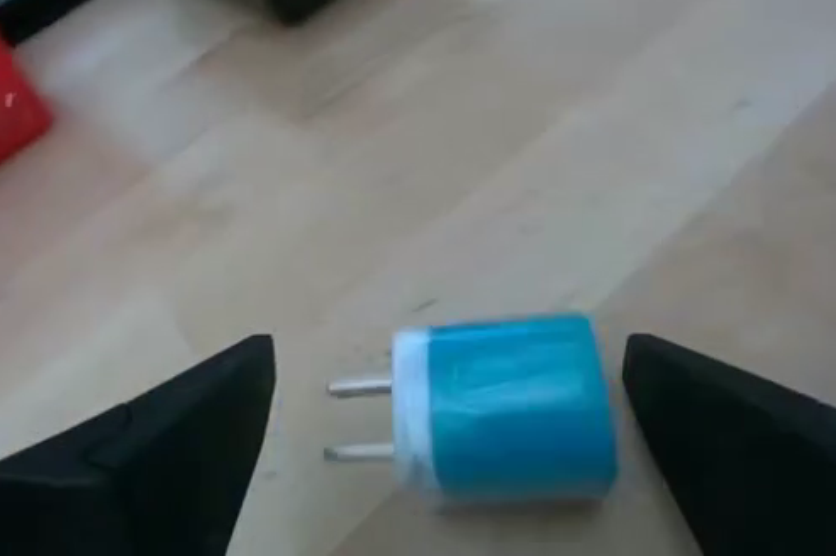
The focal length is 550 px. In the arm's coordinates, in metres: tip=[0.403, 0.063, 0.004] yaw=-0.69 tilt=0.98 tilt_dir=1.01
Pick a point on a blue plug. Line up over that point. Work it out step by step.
Blue plug: pixel (502, 407)
Spot straight below the gripper: (446, 352)
Gap right in the image ≈ 0.010 m
Gap up in the image ≈ -0.017 m
Image right, in the arm's axes = (cos(yaw), sin(yaw)) = (cos(-0.69), sin(-0.69)) = (0.771, -0.637)
Image up, in the arm's axes = (-sin(yaw), cos(yaw)) = (0.637, 0.771)
Move = gap right * image right + gap up * image up = 0.010 * (0.771, -0.637) + (-0.017) * (0.637, 0.771) = (-0.003, -0.019) m
Goal = tip + move = (0.403, 0.063) + (-0.003, -0.019) = (0.400, 0.044) m
Length of the move = sqrt((-0.003)^2 + (-0.019)^2) = 0.019 m
Lined up before the move (within 0.02 m)? 0.019 < 0.02, so yes
